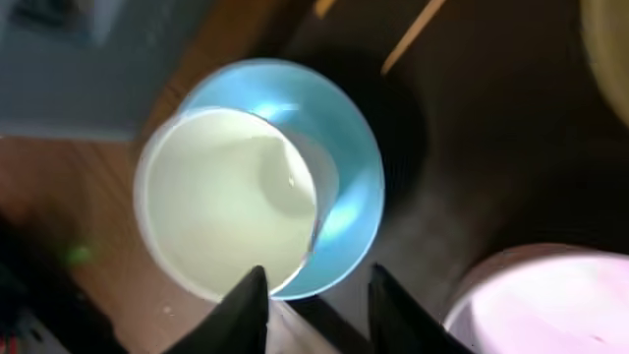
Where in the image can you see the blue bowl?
(354,187)

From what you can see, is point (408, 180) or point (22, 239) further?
point (22, 239)

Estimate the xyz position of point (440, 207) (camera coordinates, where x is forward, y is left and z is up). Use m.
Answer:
(0.179, -0.073, -0.018)

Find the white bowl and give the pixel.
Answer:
(541,305)

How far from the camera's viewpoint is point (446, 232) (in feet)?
0.591

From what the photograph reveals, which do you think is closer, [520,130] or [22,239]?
[520,130]

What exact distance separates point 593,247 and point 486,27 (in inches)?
4.90

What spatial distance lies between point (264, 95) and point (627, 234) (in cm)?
19.4

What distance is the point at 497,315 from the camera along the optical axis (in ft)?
0.560

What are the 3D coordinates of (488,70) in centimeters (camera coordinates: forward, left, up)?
(16.4, -9.2, 5.4)

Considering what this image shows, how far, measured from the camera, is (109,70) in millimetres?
186

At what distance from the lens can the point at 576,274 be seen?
15.5cm

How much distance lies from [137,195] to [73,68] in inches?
4.20

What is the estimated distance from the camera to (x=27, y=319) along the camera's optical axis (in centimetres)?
26.5

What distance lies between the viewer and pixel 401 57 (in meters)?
0.175

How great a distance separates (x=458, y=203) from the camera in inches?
6.94

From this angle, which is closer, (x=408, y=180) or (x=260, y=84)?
(x=260, y=84)

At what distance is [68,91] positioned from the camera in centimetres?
17.6

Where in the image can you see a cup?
(227,198)

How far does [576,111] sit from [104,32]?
24.5 centimetres
